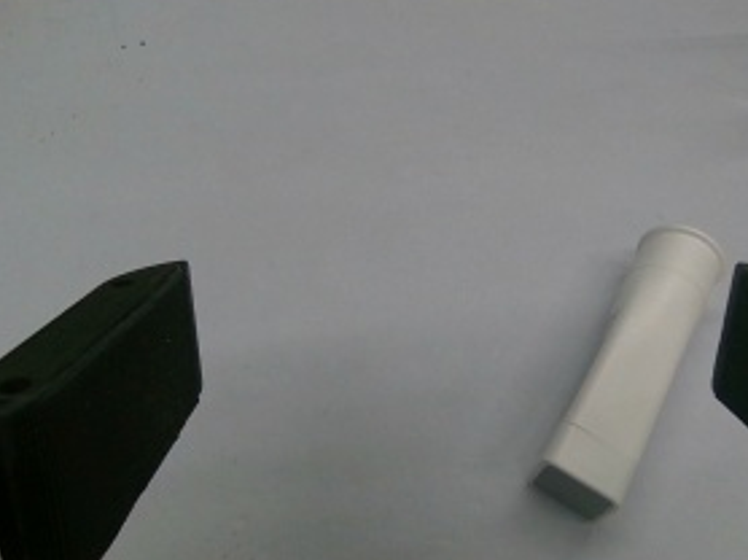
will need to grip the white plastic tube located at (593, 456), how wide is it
19 millimeters.

